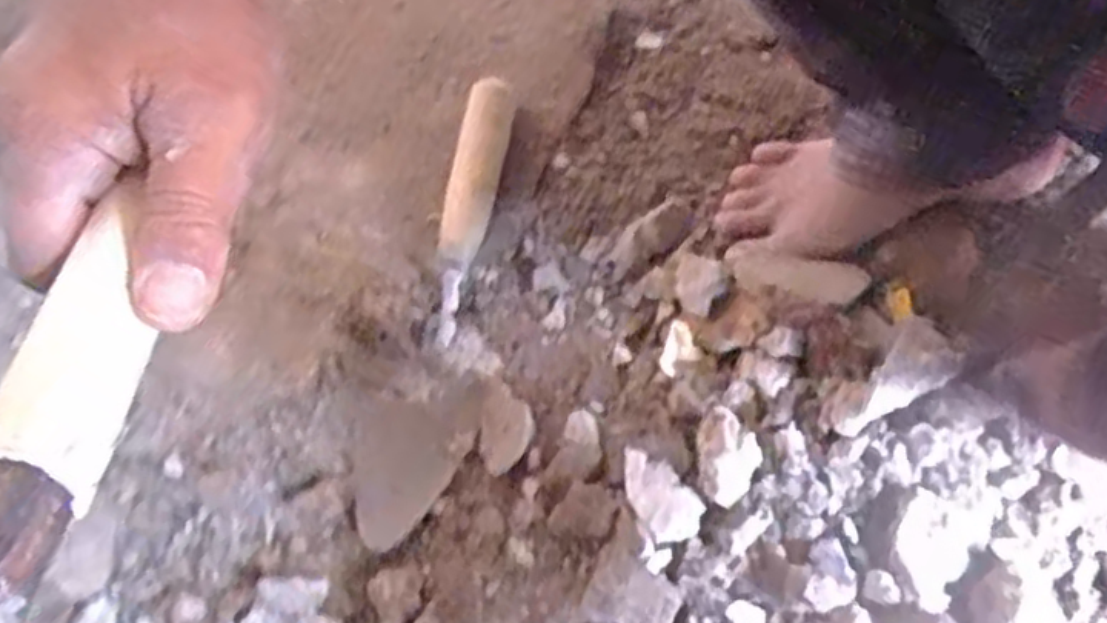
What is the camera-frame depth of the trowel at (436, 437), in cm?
61.8
